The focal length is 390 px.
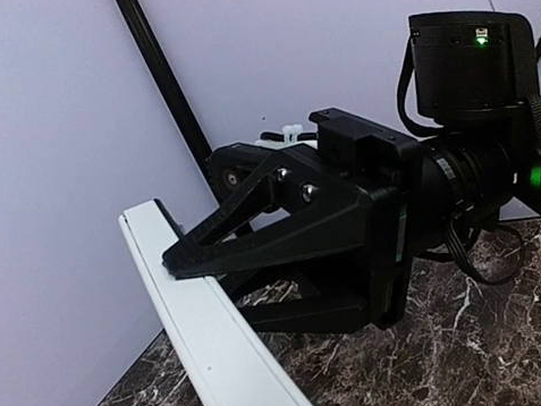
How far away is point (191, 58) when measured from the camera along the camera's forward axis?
2.399 feet

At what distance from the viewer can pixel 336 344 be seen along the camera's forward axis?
44.7cm

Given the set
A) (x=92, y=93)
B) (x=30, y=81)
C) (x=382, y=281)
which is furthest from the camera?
(x=92, y=93)

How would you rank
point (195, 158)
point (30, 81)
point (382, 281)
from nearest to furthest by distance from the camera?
point (382, 281)
point (30, 81)
point (195, 158)

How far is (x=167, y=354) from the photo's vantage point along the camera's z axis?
1.882 feet

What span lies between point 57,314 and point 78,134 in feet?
0.997

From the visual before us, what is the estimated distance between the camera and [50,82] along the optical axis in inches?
22.72

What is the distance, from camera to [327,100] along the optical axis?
63.6 cm

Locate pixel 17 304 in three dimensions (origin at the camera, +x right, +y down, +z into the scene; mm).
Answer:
(-382, 147, 487)

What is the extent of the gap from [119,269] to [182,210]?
0.187 meters

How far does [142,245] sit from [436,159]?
14.5cm

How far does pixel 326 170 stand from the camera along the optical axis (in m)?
0.156

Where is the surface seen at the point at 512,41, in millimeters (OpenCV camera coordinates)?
(126, -87, 166)

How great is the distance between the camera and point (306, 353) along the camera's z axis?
45.6 cm

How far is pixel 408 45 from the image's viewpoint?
0.203m

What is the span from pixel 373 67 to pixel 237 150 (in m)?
0.412

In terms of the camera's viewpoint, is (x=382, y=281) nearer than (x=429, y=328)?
Yes

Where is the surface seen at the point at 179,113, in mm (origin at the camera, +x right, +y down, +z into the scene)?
(-189, -186, 786)

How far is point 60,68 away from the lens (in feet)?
1.951

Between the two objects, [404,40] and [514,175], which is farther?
[404,40]

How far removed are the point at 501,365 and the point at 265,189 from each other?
31.0cm

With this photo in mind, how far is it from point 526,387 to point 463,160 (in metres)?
0.247
